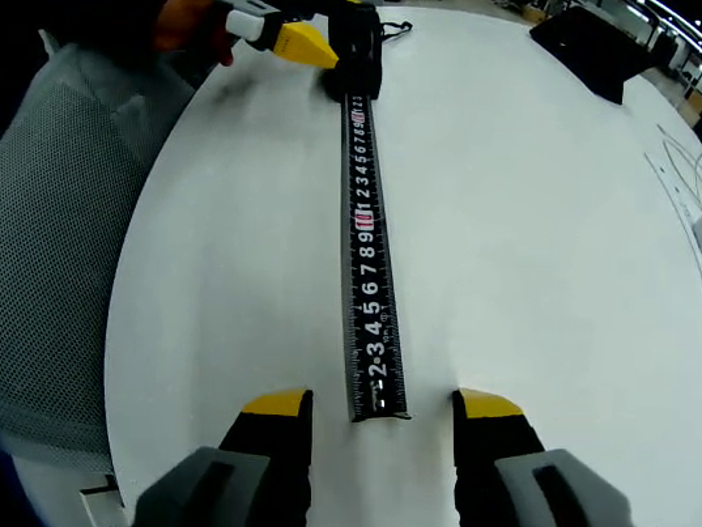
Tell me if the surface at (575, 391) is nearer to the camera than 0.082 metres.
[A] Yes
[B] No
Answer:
[B] No
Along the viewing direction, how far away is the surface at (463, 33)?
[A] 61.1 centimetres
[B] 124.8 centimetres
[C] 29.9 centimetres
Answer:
[C] 29.9 centimetres
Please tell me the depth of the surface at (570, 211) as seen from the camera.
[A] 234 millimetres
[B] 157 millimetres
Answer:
[B] 157 millimetres
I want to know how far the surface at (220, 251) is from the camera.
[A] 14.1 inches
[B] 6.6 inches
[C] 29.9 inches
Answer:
[B] 6.6 inches
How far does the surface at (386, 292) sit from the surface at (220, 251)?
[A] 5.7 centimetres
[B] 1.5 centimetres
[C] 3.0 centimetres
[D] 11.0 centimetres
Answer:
[D] 11.0 centimetres
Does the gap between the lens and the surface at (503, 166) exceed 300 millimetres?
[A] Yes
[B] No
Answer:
[B] No
